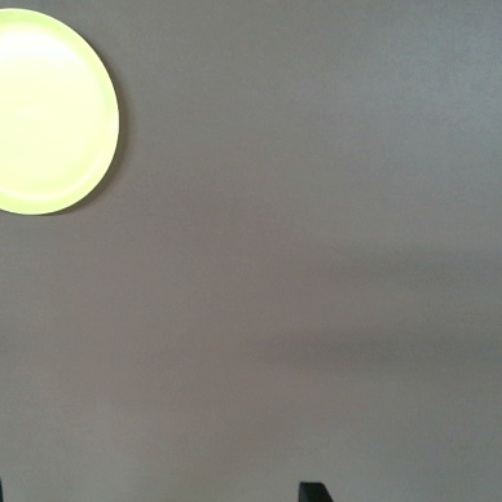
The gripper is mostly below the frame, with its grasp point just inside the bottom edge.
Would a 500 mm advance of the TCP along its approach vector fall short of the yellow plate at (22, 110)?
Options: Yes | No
No
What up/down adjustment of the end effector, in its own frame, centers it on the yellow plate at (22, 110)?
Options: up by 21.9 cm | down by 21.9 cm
up by 21.9 cm
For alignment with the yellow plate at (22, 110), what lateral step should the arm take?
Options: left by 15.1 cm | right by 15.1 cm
left by 15.1 cm
